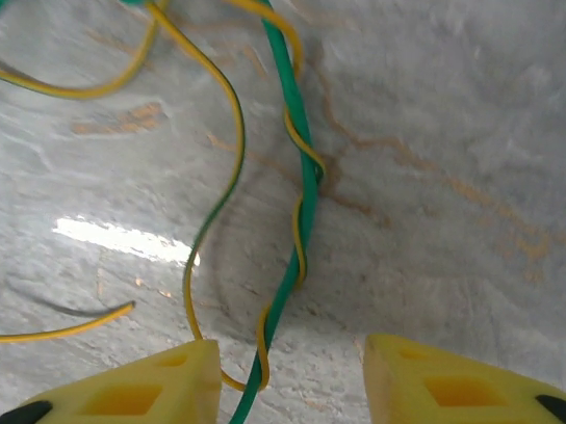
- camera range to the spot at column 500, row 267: 9.7 centimeters
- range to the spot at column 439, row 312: 10.2 centimeters
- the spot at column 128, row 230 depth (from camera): 10.4 centimeters
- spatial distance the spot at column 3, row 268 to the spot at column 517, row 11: 14.0 centimeters
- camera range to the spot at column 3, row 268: 11.2 centimeters
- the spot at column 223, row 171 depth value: 9.7 centimeters
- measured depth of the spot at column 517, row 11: 8.0 centimeters
